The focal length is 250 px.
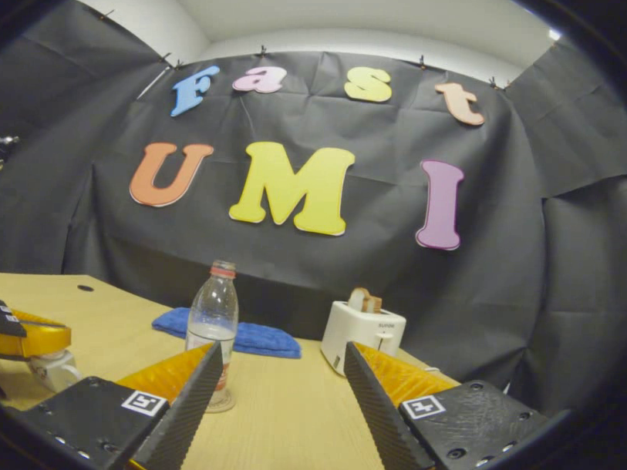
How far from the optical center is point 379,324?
0.43m

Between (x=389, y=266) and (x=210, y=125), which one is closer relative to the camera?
(x=389, y=266)

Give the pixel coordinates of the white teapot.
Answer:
(53, 370)

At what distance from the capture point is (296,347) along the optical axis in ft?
1.78

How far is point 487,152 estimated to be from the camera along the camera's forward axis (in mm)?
676

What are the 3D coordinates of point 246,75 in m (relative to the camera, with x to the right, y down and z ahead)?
(-0.301, -0.889, 0.925)

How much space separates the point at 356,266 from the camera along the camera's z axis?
0.67 m

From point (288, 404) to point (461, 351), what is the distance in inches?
22.77

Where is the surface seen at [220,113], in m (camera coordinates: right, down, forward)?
(-0.374, -0.581, 0.861)

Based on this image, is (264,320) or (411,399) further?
(264,320)

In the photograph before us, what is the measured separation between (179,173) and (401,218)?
0.78 meters

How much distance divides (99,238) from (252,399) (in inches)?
37.58

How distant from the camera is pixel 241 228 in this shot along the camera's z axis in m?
0.72

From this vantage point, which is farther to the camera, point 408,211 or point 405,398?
point 408,211

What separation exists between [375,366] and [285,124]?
2.904 feet

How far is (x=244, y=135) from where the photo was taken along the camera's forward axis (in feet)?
2.67

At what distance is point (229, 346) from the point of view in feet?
0.79

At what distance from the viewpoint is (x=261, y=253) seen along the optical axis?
27.58 inches
